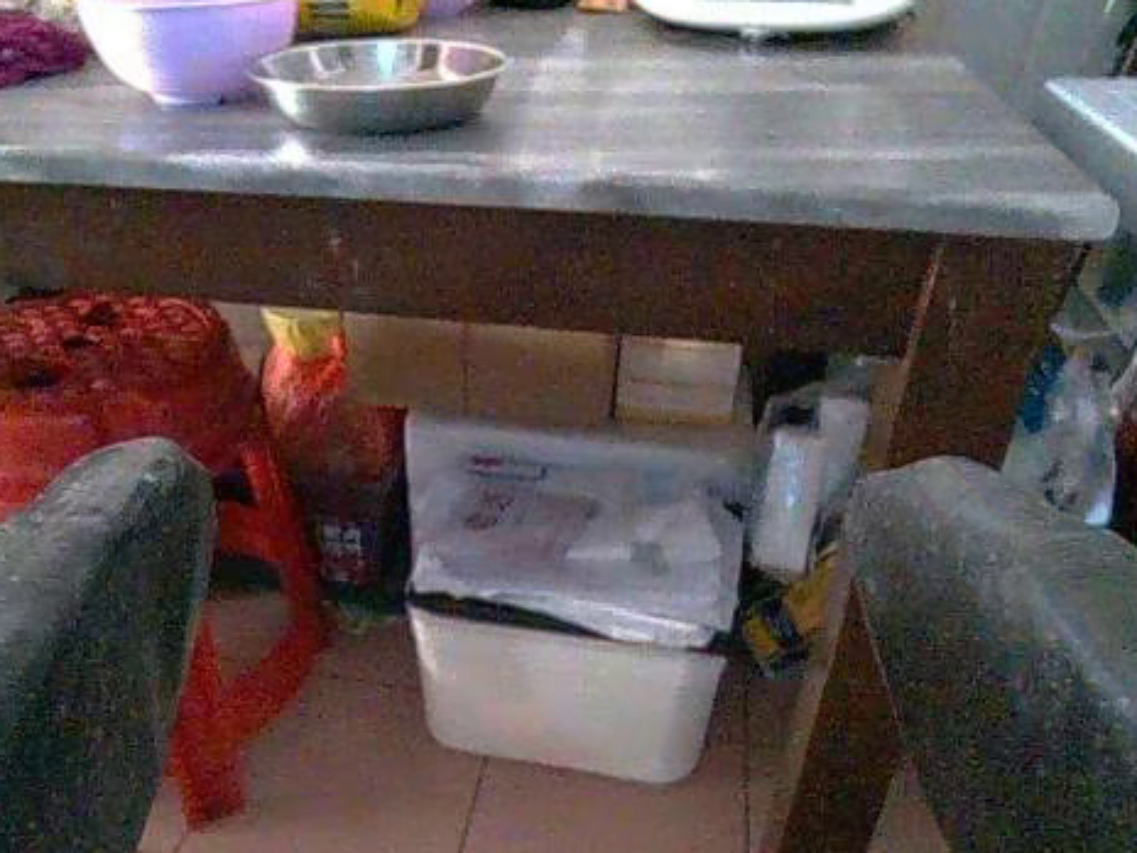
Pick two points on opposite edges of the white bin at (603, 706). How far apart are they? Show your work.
Physical size ≈ 28.7 cm
Edges: (422, 677), (707, 723)
Size in pixels = √((707 - 422)² + (723 - 677)²) = 289 px
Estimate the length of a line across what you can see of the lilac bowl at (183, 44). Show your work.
Physical size ≈ 12.1 cm
Edges: (94, 44), (290, 44)
Size in pixels = 290 - 94 = 196 px
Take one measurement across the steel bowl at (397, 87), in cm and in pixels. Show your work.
Physical size ≈ 13.2 cm
Edges: (260, 87), (493, 87)
Size in pixels = 493 - 260 = 233 px
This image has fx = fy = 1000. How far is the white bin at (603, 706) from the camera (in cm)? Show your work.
Depth = focal length · physical size / size in pixels = 1000 · 28.7 / 289 = 99.3 cm
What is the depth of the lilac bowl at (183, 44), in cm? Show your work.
Depth = focal length · physical size / size in pixels = 1000 · 12.1 / 196 = 61.7 cm
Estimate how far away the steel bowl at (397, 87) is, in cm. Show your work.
Depth = focal length · physical size / size in pixels = 1000 · 13.2 / 233 = 56.7 cm
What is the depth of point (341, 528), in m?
1.21
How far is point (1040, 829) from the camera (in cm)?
7.0
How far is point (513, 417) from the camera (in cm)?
109.6
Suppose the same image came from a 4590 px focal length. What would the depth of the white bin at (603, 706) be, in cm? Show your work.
Depth = focal length · physical size / size in pixels = 4590 · 28.7 / 289 = 455.8 cm
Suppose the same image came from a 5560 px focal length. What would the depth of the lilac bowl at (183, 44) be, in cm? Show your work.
Depth = focal length · physical size / size in pixels = 5560 · 12.1 / 196 = 343.2 cm
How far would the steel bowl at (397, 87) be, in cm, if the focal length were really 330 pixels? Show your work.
Depth = focal length · physical size / size in pixels = 330 · 13.2 / 233 = 18.7 cm
